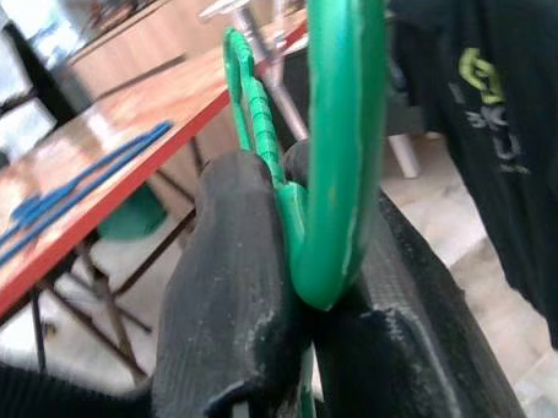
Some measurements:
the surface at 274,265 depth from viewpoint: 6 centimetres
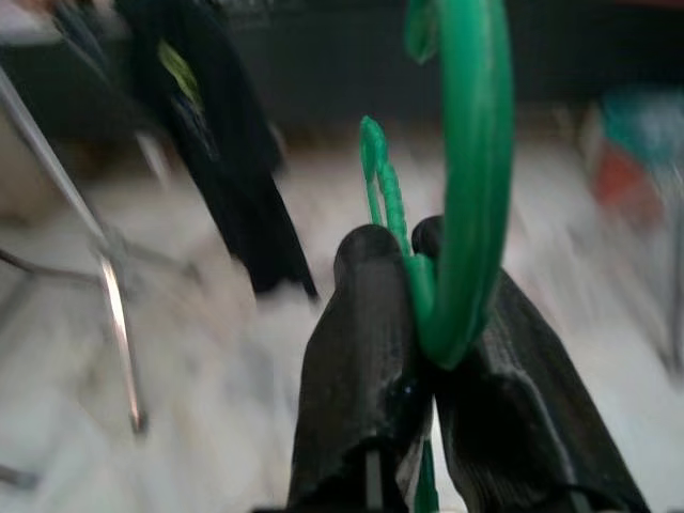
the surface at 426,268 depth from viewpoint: 7 centimetres
